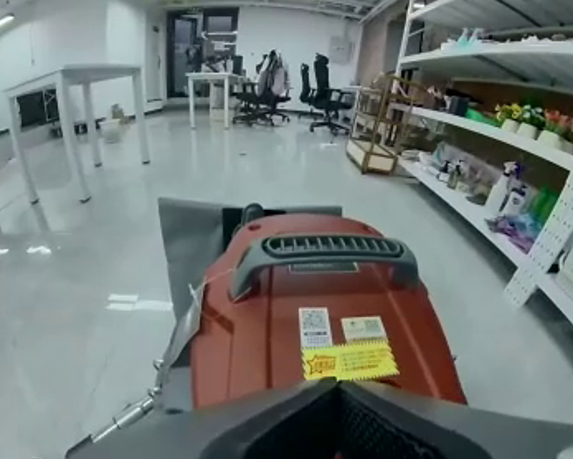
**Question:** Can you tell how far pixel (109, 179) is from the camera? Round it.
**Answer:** 167 cm.

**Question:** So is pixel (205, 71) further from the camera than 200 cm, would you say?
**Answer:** Yes.

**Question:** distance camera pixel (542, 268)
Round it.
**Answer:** 60 cm.

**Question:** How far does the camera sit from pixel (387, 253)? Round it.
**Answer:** 17 cm.

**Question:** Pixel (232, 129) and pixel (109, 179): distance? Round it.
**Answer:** 213 cm.

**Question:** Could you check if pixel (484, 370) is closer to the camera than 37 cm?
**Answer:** No.

